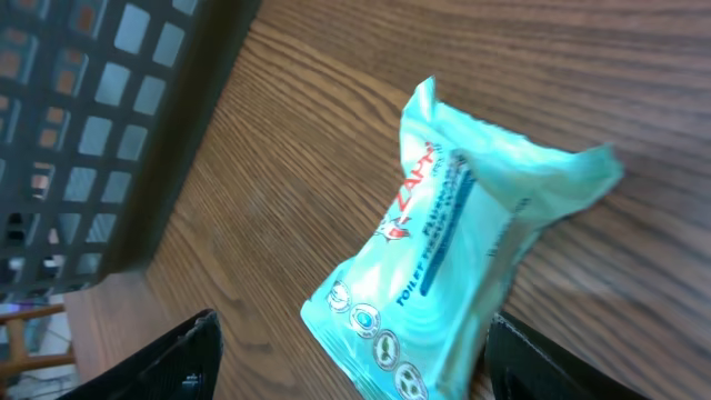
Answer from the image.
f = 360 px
The remaining forward travel before the fingers are even with the teal packet seen at (398, 311) is 0.032 m.
To center on the teal packet seen at (398, 311), the arm must translate right.
